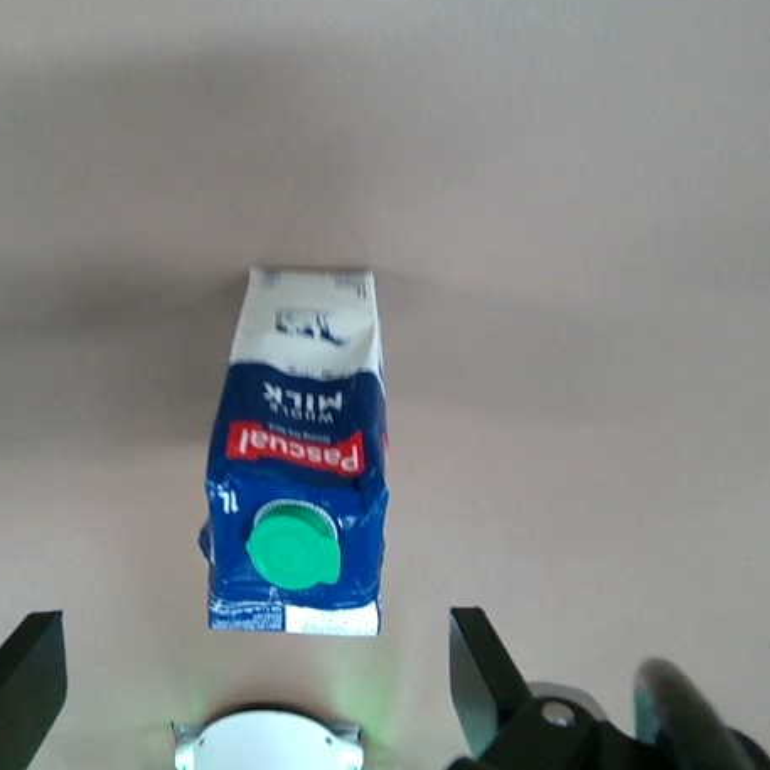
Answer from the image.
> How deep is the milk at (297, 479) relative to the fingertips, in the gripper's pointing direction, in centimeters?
8.8 centimeters
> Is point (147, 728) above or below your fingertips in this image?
below
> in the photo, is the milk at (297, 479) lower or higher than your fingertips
higher
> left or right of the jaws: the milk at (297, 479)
right
